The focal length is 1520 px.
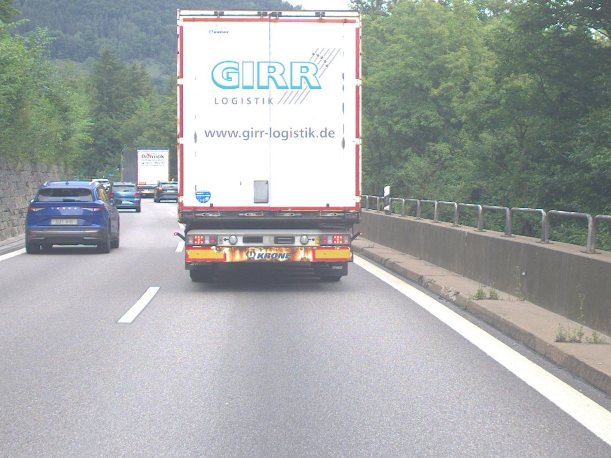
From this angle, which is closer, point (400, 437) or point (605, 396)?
point (400, 437)

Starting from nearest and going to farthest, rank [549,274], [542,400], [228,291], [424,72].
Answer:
[542,400] → [549,274] → [228,291] → [424,72]

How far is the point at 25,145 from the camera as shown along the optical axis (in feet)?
146

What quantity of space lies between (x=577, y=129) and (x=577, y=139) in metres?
0.26

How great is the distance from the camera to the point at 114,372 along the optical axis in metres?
12.4

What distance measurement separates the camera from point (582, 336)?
1409cm

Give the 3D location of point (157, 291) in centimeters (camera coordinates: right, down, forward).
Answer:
(-214, 90, 2199)

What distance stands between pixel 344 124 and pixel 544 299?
400 centimetres

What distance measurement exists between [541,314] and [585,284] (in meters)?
1.18

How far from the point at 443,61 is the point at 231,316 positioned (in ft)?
159

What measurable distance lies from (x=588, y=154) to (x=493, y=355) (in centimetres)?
2597

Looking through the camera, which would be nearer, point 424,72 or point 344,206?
point 344,206

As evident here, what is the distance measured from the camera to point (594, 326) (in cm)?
1540

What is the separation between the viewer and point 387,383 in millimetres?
11990

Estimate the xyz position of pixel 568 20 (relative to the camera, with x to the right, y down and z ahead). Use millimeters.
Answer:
(6619, -5203, 38204)

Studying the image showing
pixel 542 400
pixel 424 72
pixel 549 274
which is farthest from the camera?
pixel 424 72

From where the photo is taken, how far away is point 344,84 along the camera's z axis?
66.9 feet

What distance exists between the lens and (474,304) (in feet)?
62.1

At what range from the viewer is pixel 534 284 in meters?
18.4

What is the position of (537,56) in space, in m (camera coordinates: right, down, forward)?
(6.20, -4.59, 40.65)

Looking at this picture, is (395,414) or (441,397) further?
(441,397)

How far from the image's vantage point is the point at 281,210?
20449 millimetres

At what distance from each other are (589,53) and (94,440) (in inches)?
1166
